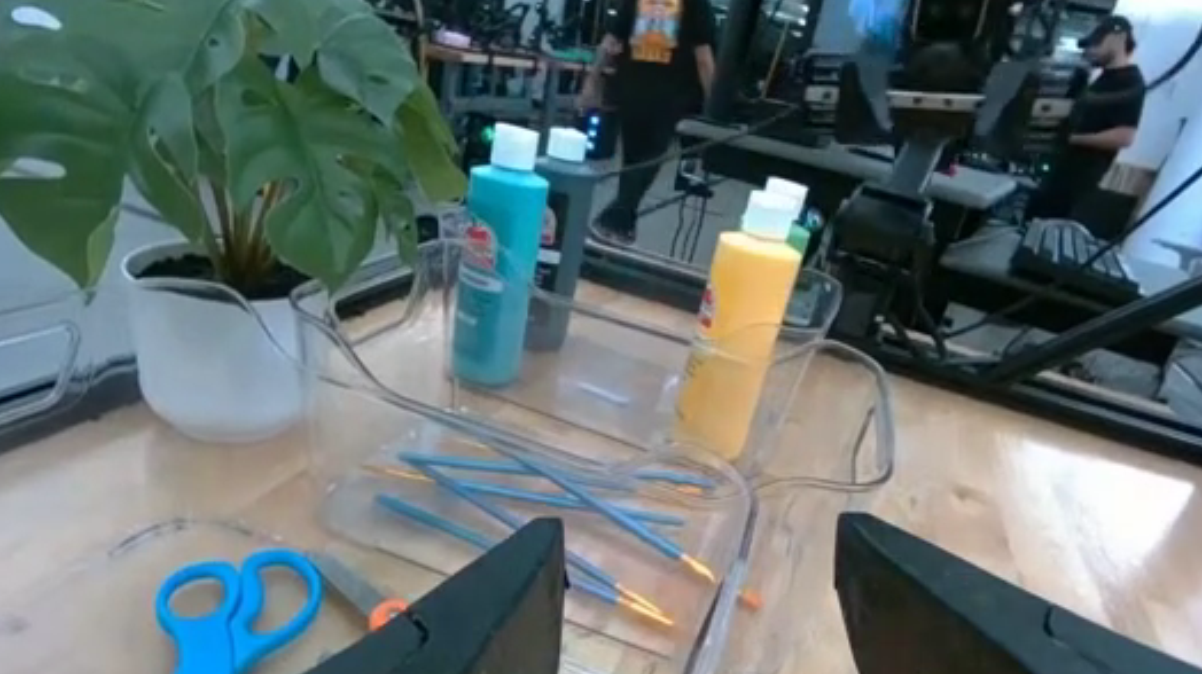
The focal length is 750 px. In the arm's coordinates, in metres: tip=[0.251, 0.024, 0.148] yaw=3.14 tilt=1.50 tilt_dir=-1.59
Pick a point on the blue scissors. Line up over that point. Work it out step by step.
Blue scissors: at (219, 643)
Going straight down, the gripper lands: below the image
Gap right in the image ≈ -0.123 m
Gap up in the image ≈ 0.109 m
Image right, in the arm's axes = (cos(yaw), sin(yaw)) = (cos(3.14), sin(3.14)) = (-1.000, 0.002)
Image up, in the arm's axes = (-sin(yaw), cos(yaw)) = (-0.002, -1.000)
Move = gap right * image right + gap up * image up = -0.123 * (-1.000, 0.002) + 0.109 * (-0.002, -1.000) = (0.123, -0.109) m
New position = tip + move = (0.251, 0.024) + (0.123, -0.109) = (0.374, -0.085) m
Distance to move = sqrt(0.123^2 + (-0.109)^2) = 0.164 m
Lined up before the move (within 0.02 m)? 0.164 >= 0.02, so no
